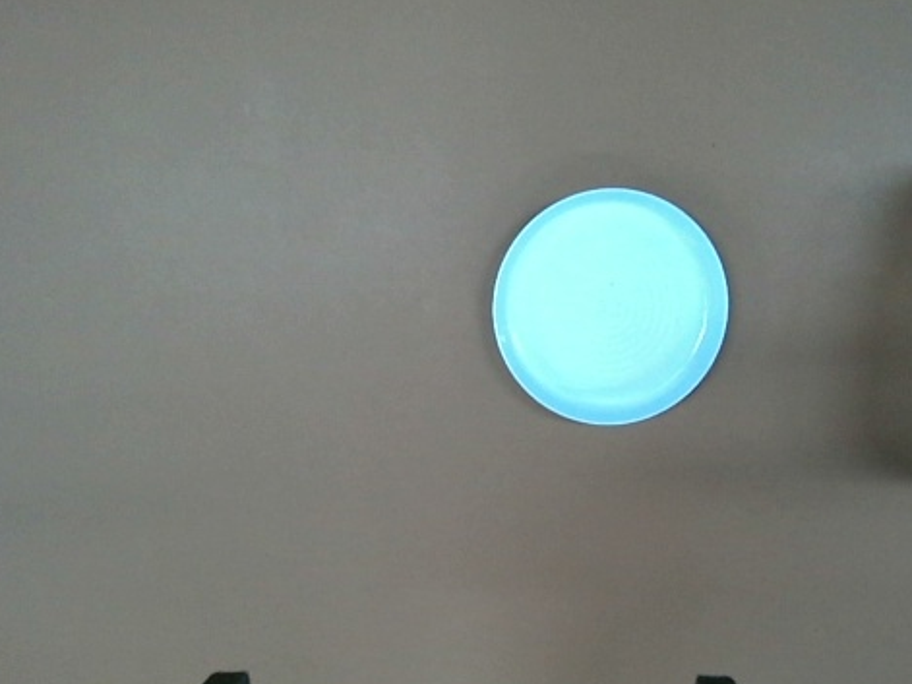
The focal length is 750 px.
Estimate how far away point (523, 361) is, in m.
0.613
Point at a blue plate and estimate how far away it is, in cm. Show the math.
Position in the image: (610, 305)
Endpoints: (610, 188), (610, 423)
Size in pixels = 423 − 188 = 235 px
Actual size ≈ 18.4 cm
Depth = focal length × actual size ÷ size in pixels = 750 × 18.4 ÷ 235 = 58.7 cm
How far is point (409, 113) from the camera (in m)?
0.585
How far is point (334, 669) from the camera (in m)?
0.694
